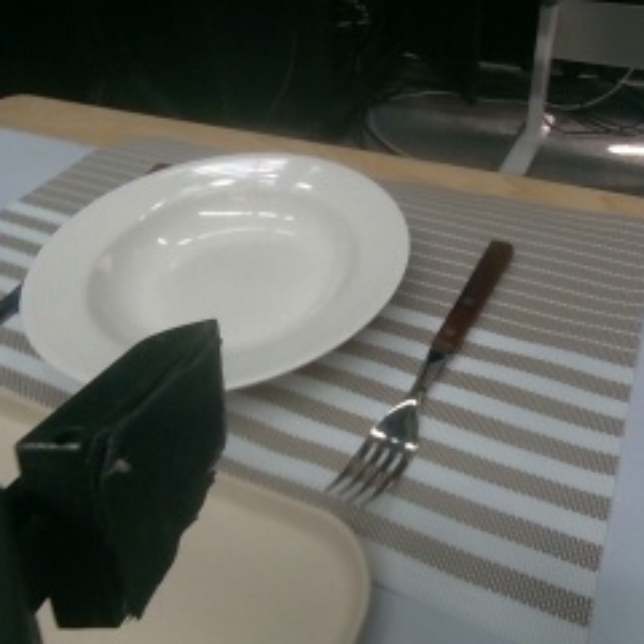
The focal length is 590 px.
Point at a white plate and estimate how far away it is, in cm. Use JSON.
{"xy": [253, 240], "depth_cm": 37.9}
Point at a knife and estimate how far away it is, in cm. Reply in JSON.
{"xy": [6, 309], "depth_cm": 35.0}
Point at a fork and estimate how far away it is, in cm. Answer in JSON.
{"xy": [371, 470], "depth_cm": 26.6}
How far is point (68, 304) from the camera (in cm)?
31.1
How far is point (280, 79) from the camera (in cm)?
151.7
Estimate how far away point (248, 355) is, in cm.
28.9
